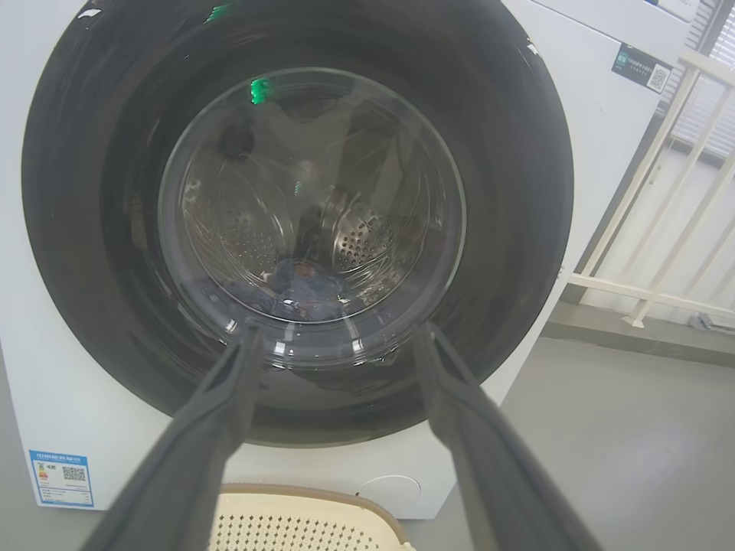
Give me the range from the camera to the surface at <326, 347>. Give it in centimeters.
Answer:
42.7
What's the distance from my viewpoint to the surface at <102, 342>? Give it in centimeters.
Answer:
32.9
I'd like the distance from the camera to the surface at <140, 275>. Give it in centimeters.
Answer:
32.9
Which is further into the scene, the surface at <321, 311> or the surface at <517, 189>?
Answer:
surface at <321, 311>
